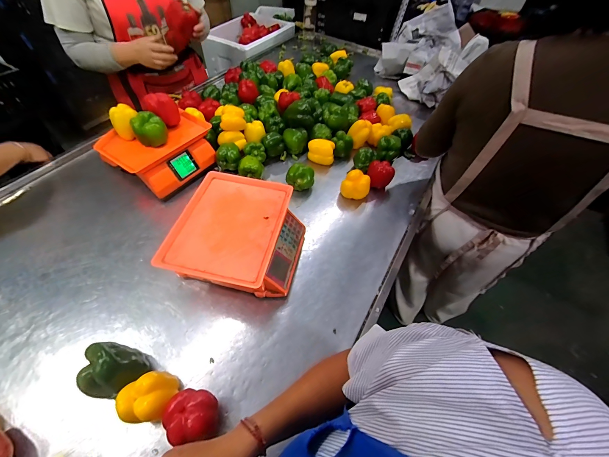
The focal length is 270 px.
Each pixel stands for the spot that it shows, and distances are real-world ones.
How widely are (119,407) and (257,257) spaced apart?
0.338 m

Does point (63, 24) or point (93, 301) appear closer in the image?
point (93, 301)

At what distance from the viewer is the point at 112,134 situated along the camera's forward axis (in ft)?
2.566

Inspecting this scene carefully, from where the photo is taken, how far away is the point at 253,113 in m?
1.009

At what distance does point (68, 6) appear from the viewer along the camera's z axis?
815 millimetres

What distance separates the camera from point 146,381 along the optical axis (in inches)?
18.20

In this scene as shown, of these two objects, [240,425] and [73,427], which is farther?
[73,427]

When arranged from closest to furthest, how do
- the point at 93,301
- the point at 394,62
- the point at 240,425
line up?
the point at 240,425 → the point at 93,301 → the point at 394,62

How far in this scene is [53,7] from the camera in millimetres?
804

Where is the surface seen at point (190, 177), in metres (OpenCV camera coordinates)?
(-0.357, -0.159, 0.832)

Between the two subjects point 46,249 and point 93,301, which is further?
point 46,249

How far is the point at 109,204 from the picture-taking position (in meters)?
0.800

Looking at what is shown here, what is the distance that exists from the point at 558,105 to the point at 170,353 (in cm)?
104.4

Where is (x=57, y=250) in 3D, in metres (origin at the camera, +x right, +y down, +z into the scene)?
(-0.637, 0.057, 0.685)

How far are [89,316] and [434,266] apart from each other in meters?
1.114

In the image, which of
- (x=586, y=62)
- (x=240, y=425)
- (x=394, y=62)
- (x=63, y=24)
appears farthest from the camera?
(x=394, y=62)

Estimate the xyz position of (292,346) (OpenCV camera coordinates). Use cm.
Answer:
(-2.7, 26.1, 58.4)

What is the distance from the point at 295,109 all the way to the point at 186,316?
29.65 inches

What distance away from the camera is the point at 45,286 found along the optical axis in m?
0.630

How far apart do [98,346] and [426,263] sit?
1060 millimetres

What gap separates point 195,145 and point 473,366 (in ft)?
2.836

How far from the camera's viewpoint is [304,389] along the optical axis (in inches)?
13.44

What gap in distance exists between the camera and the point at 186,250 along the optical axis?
0.583m
